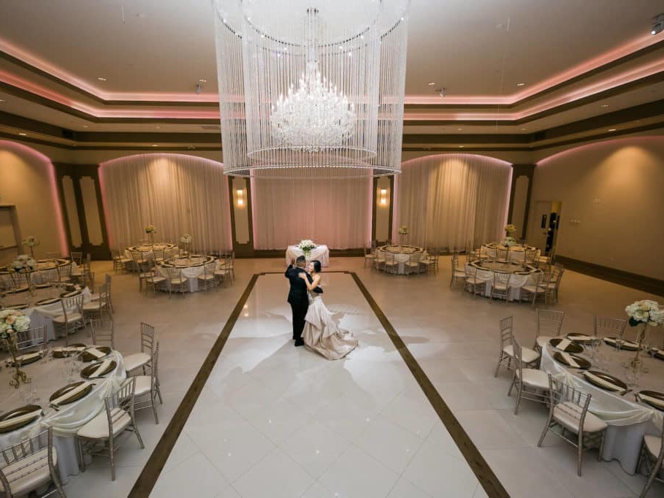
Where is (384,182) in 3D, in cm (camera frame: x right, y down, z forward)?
(192, -249, 1158)

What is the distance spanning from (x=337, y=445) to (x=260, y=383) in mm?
1412

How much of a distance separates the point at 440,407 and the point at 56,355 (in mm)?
4582

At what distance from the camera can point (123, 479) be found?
8.88ft

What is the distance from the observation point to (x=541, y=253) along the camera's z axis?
1181cm

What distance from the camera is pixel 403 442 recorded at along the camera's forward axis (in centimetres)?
323

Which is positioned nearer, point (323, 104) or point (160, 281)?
point (323, 104)

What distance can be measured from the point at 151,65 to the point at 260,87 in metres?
3.78

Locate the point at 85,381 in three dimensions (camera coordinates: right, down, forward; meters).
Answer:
(-2.50, 1.34, 3.01)

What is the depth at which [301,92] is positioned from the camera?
3.80 meters

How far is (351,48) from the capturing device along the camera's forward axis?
354cm

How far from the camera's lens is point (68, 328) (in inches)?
213

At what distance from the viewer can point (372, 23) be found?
3544 mm

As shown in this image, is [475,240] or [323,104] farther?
[475,240]

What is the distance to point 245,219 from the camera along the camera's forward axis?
1116cm

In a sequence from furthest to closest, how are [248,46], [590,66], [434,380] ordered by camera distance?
[590,66] → [434,380] → [248,46]

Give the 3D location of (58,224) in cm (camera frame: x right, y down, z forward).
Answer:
(-918, -82, 985)

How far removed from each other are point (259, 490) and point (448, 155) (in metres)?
12.1

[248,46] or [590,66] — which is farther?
[590,66]

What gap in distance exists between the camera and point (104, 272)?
9.63m

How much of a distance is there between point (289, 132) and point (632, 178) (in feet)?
32.7

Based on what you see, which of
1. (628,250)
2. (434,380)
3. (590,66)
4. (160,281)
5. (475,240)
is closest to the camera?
(434,380)

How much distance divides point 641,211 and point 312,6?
10070 millimetres
